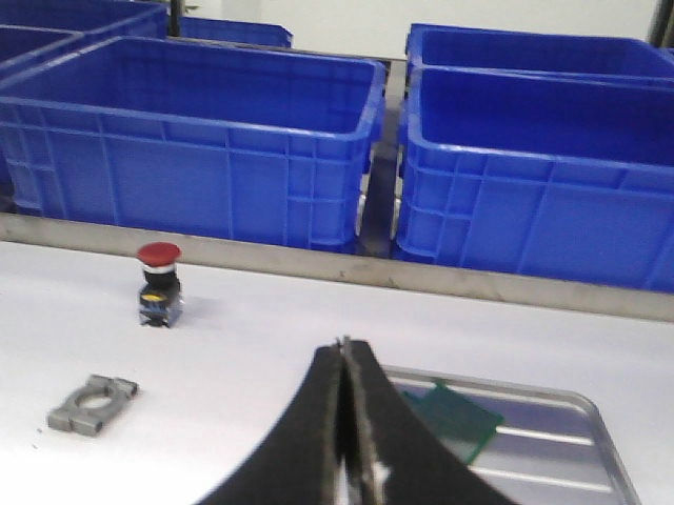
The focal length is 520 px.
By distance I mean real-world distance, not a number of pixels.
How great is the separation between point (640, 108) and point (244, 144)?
0.592m

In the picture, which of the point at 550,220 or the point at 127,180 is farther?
the point at 127,180

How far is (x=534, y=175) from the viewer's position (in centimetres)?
51.9

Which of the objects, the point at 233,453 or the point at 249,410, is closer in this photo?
the point at 233,453

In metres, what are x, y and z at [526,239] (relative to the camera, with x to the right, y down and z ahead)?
(0.207, -0.001, 0.562)

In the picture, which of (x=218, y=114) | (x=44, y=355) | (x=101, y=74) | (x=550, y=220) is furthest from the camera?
(x=218, y=114)

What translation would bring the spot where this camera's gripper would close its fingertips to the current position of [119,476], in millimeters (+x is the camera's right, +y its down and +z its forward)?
(-145, 124, 231)

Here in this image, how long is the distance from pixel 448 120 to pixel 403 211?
287mm

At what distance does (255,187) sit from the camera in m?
0.573

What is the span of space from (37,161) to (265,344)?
1.136ft

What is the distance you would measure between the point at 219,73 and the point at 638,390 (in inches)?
27.55

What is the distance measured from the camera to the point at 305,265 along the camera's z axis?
60.7 cm

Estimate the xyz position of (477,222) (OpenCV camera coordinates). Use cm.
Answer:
(15.5, -1.9, 56.0)

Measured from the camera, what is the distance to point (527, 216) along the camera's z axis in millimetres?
547

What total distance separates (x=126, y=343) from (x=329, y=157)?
265 millimetres

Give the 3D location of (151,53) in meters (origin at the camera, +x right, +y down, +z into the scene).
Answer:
(-0.287, -0.295, 0.822)

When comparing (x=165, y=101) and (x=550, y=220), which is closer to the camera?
(x=550, y=220)

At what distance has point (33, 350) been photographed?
45.9 cm

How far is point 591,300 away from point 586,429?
0.203 meters

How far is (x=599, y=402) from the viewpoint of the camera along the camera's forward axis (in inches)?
17.80

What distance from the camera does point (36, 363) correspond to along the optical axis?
0.444 metres

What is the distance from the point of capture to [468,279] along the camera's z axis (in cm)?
58.7

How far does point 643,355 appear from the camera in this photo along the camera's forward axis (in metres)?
0.520

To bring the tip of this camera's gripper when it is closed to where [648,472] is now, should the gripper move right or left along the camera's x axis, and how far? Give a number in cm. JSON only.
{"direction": "right", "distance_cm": 22.8}

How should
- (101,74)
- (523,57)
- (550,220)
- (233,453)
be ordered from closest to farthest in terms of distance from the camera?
(233,453) → (550,220) → (101,74) → (523,57)

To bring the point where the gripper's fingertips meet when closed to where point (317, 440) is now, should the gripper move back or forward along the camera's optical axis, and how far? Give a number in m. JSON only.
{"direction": "back", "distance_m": 0.040}

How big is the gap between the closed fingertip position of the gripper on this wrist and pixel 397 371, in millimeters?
353
